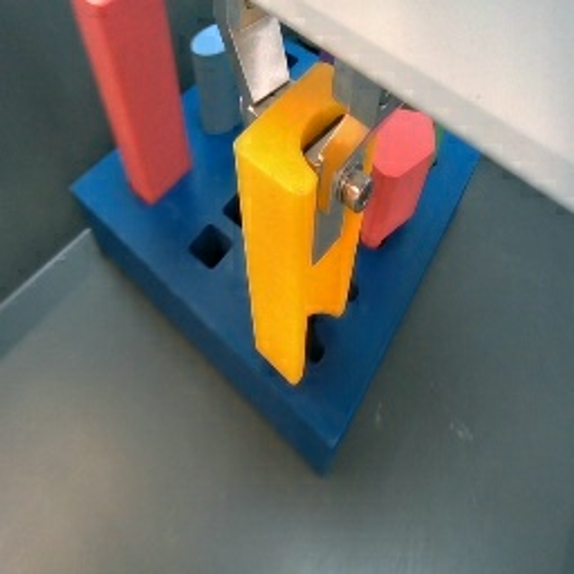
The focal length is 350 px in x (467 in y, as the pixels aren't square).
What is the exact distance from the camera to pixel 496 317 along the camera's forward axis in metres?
0.271

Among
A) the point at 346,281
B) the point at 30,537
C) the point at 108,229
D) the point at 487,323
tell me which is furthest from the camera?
the point at 487,323

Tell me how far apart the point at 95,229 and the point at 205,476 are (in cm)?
16.2

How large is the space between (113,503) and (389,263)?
204 mm

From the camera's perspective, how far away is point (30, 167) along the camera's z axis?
25.9cm

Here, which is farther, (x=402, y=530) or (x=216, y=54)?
(x=216, y=54)

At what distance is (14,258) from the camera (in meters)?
0.267

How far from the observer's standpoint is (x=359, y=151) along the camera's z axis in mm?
118

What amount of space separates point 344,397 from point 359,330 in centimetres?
3.4

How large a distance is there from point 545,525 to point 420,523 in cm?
7.5

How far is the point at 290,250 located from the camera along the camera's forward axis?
127 millimetres

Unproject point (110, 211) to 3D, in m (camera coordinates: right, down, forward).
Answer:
(-0.119, -0.039, 0.244)

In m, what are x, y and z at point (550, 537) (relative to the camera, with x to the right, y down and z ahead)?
(0.158, 0.110, 0.204)

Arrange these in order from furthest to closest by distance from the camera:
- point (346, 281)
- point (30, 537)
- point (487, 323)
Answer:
point (487, 323), point (30, 537), point (346, 281)

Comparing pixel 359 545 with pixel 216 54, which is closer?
pixel 359 545

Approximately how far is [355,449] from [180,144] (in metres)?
0.196

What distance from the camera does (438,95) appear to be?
6.9cm

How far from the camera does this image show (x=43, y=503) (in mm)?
207

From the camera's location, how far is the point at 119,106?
0.665 feet

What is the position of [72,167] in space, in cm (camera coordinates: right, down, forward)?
(-16.9, -7.3, 28.2)

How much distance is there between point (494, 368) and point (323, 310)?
0.497 feet

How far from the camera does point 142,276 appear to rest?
24.6cm
